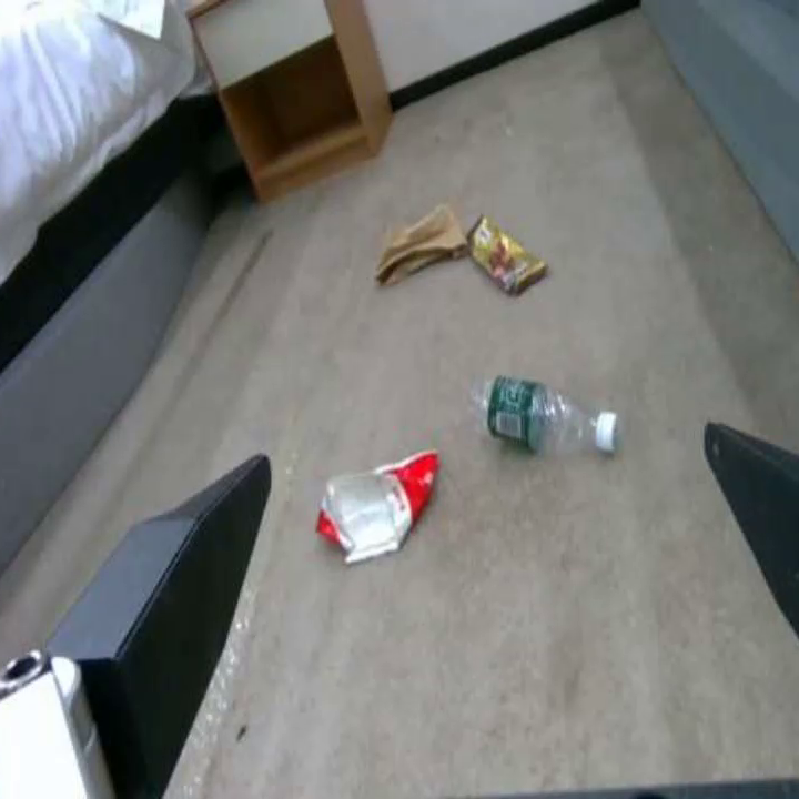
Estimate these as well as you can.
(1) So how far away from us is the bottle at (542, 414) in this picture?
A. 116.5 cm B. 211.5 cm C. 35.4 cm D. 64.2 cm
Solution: D
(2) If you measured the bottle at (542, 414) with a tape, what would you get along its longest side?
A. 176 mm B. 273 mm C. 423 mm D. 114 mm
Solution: A
